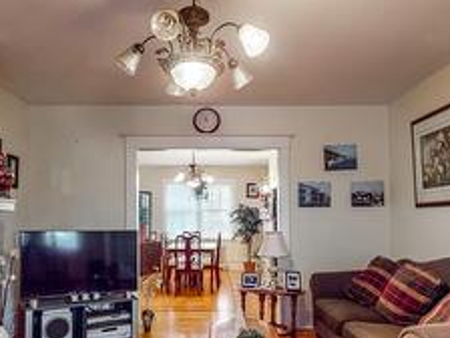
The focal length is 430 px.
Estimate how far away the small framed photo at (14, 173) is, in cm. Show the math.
Edges: (12, 153), (17, 189)
Real span ≈ 34.5 cm
Span in pixels = √((17 − 12)² + (189 − 153)²) = 36 px
Depth = focal length × real span / span in pixels = 430 × 34.5 / 36 = 412.1 cm
